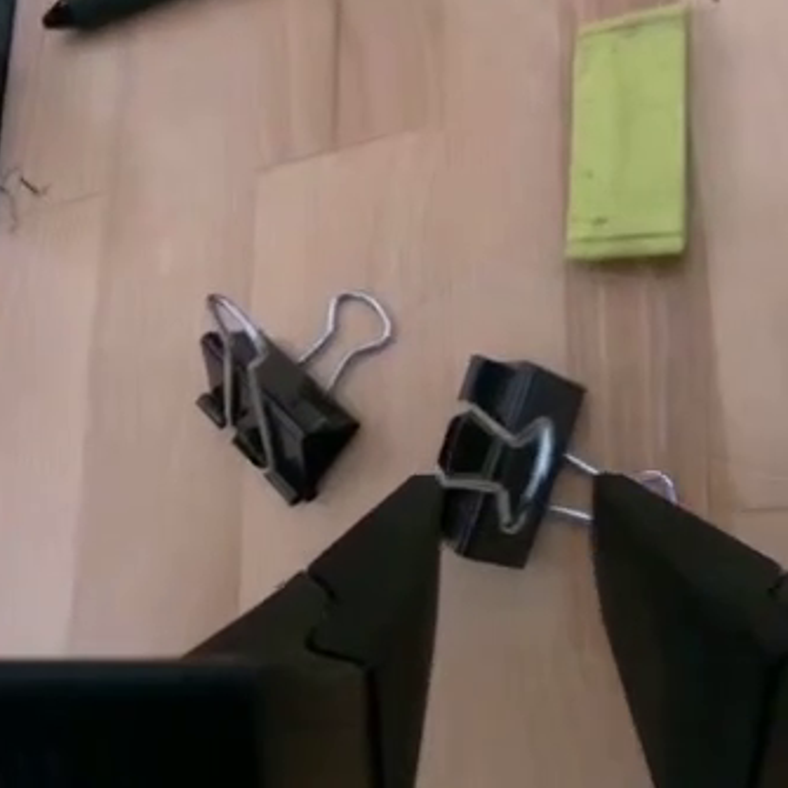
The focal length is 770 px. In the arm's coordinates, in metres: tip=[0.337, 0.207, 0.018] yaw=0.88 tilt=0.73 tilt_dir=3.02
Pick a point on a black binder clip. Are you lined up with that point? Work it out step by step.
Black binder clip: pixel (504, 457)
Going straight down, the gripper lands at: (556, 513)
Offset right in the image ≈ -0.007 m
Offset up in the image ≈ 0.008 m
Image right, in the arm's axes = (cos(yaw), sin(yaw)) = (cos(0.88), sin(0.88)) = (0.637, 0.771)
Image up, in the arm's axes = (-sin(yaw), cos(yaw)) = (-0.771, 0.637)
Move = offset right · image right + offset up · image up = -0.007 · (0.637, 0.771) + 0.008 · (-0.771, 0.637) = (-0.011, 0.000) m
Target = tip + move = (0.337, 0.207) + (-0.011, 0.000) = (0.326, 0.207) m
Distance to move = √((-0.011)² + 0.000²) = 0.011 m
Lined up (within 0.02 m)? 0.011 < 0.02, so yes
